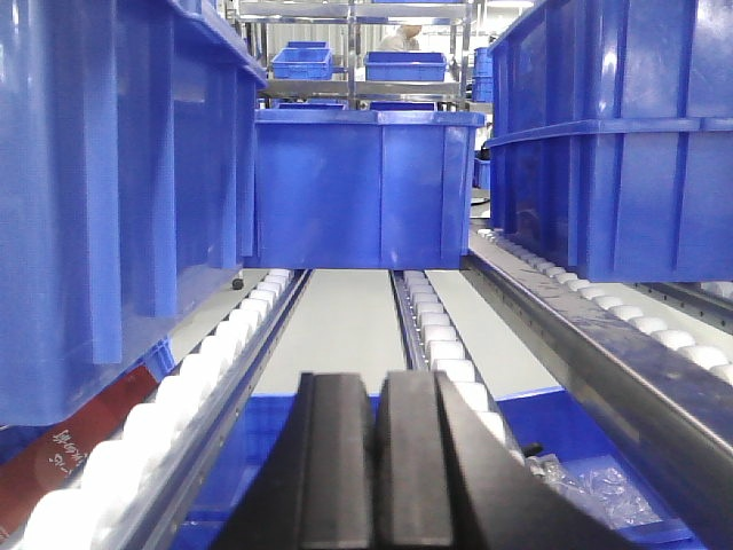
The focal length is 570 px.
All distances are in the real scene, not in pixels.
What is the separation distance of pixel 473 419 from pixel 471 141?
22.45 inches

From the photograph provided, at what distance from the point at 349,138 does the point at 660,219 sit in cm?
33.4

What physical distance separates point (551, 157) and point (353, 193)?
24.7 cm

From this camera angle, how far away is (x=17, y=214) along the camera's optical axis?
0.207 metres

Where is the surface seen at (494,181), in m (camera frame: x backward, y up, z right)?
(-0.937, 0.123, 0.212)

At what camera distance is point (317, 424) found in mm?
92

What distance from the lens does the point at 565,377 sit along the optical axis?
0.380 meters

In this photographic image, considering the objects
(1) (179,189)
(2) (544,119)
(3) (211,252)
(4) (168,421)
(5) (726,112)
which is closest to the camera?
(4) (168,421)

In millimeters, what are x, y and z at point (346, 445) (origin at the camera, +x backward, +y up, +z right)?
(-86, -29, -3)

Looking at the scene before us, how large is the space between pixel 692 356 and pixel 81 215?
0.345m

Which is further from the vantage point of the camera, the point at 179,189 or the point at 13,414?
the point at 179,189

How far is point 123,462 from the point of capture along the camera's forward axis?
0.785 feet

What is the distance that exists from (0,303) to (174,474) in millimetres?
104

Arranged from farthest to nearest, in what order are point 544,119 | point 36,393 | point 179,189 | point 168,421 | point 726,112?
point 544,119
point 726,112
point 179,189
point 168,421
point 36,393

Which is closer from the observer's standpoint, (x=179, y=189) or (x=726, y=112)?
(x=179, y=189)

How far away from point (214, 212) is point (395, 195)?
232 millimetres

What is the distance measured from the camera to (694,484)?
0.748 ft

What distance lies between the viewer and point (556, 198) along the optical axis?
26.28 inches

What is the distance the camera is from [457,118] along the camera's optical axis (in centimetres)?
61.8

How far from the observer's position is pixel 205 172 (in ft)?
1.379

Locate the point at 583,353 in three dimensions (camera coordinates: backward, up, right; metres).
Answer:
(-0.349, -0.060, 0.133)

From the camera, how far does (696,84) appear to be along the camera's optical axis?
1.852 feet
